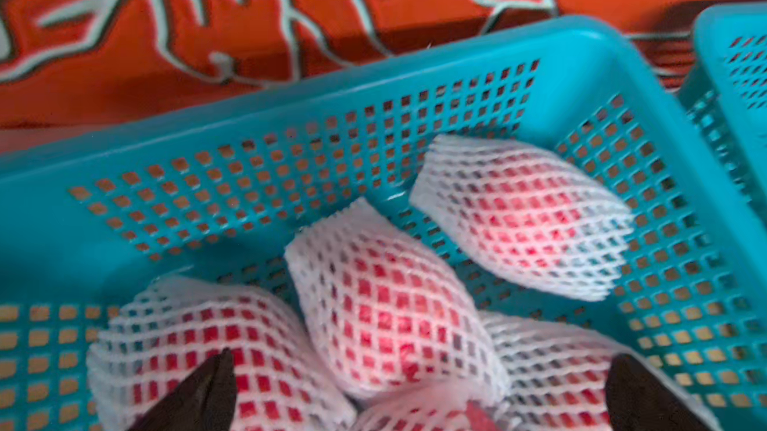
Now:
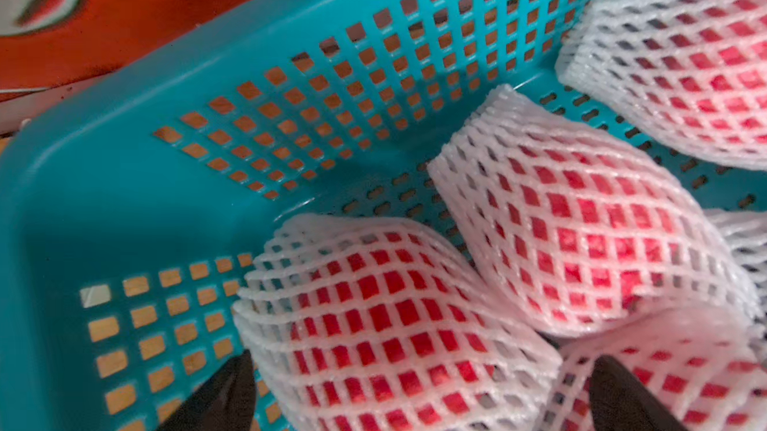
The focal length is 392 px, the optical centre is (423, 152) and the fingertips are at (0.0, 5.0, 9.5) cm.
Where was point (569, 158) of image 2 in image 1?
[381, 255]
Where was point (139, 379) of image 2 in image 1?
out of view
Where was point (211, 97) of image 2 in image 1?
[125, 170]
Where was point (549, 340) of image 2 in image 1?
[347, 396]
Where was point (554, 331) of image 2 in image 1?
[353, 389]
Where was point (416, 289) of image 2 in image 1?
[248, 340]
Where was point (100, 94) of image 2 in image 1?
[36, 155]
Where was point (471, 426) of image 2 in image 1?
out of view
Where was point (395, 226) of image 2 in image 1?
[249, 292]
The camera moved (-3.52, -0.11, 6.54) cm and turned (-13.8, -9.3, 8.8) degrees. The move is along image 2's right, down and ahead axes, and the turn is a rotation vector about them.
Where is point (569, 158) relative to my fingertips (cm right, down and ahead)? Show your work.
Same point in image 1: (381, 255)
Lens distortion: small
Corrected for the turn = (381, 255) rotated by (13.8, 9.3, -8.8) degrees = (454, 159)
Shift in x = 454 - 569 = -115 px
Pixels from centre = 454 - 423 = 31 px
Depth = (focal length * move right - pixels from centre * move ahead) / shift = (392 * (-3.52) - 31 * 6.54) / (-115) = (-1379.84 - 202.74) / (-115) = -1582.58 / (-115) = 13.8 cm
Right of the camera = (x - centre x) * depth / focal length = (569 - 423) * 13.8 / 392 = 5.1 cm
Down from the camera = (y - centre y) * depth / focal length = (158 - 152) * 13.8 / 392 = 0.2 cm
Offset = (right, down, depth) - fingertips = (5.1, 0.2, 13.8) - (0.0, 5.0, 9.5) = (5.1, -4.8, 4.3) cm
Between the fingers? no
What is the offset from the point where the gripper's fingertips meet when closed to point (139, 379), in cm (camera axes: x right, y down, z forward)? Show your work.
Same point in image 1: out of view, so can't triangulate
Estimated depth ~ 12.7 cm
Right of the camera ~ -9.3 cm
Down from the camera ~ 6.9 cm
Offset = (right, down, depth) - fingertips = (-9.3, 6.9, 12.7) - (0.0, 5.0, 9.5) = (-9.3, 1.9, 3.2) cm
Between the fingers? no
